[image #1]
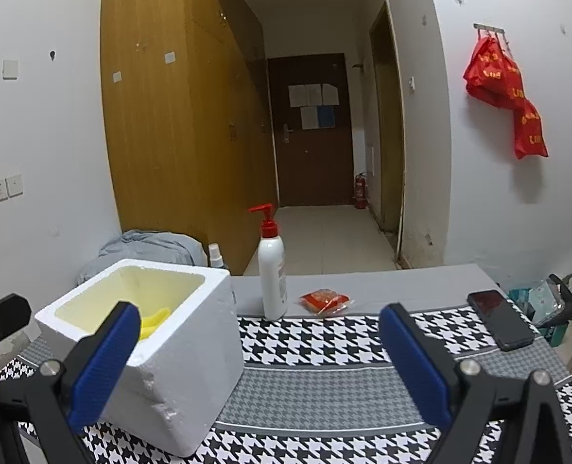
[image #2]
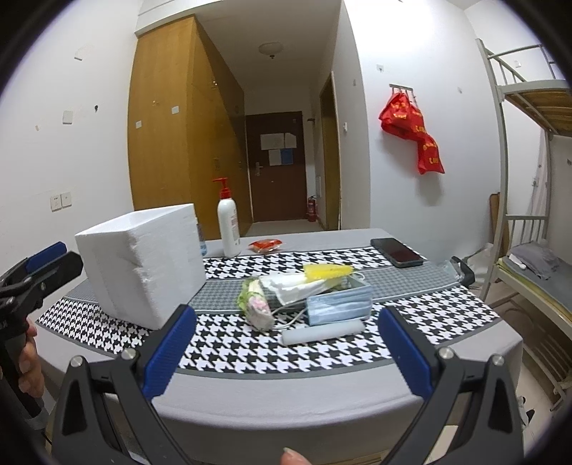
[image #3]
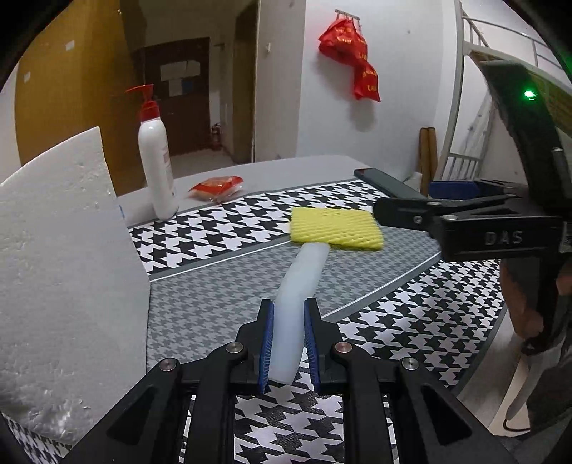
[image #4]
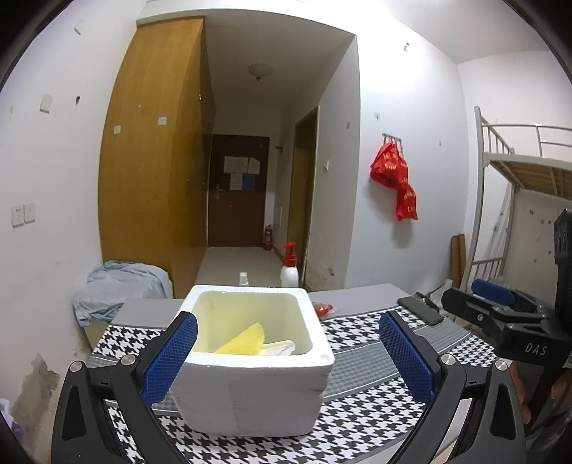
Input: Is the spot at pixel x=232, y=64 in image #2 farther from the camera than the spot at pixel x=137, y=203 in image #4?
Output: Yes.
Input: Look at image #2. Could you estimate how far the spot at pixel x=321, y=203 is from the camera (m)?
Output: 3.311 meters.
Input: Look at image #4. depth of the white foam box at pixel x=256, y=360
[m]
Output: 0.183 meters.
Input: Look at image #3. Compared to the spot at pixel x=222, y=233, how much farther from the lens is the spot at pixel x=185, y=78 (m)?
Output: 2.094 meters.
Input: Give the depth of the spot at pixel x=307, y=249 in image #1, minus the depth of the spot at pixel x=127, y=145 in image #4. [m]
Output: 1.628 meters.
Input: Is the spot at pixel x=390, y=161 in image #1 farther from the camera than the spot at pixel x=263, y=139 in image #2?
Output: No.
